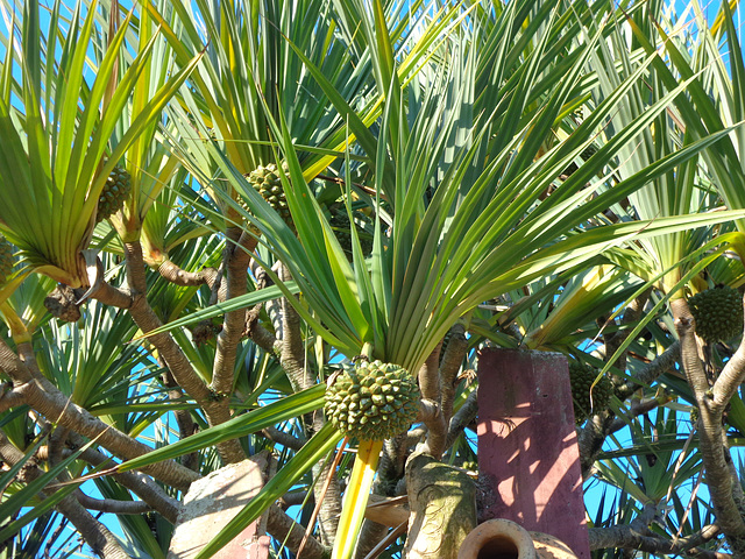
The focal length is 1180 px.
Operator: Not the length, the width: how wide is the round spiky fruit at pixel column 373, row 401, in m? Answer in a sentence.
Robot: Measured across, the round spiky fruit at pixel column 373, row 401 comes to 0.18 meters.
Operator: Given the long strap-shaped leaf at pixel column 235, row 426 and the branching limb at pixel column 174, row 349, return the one closer to the camera. Answer in a sentence.
Robot: In the comparison between the long strap-shaped leaf at pixel column 235, row 426 and the branching limb at pixel column 174, row 349, the closer to the camera is the long strap-shaped leaf.
Operator: What's the distance from my viewpoint to the round spiky fruit at pixel column 373, row 401, in m? Answer in a sentence.
Robot: The camera sees the round spiky fruit at pixel column 373, row 401 at a depth of 2.10 meters.
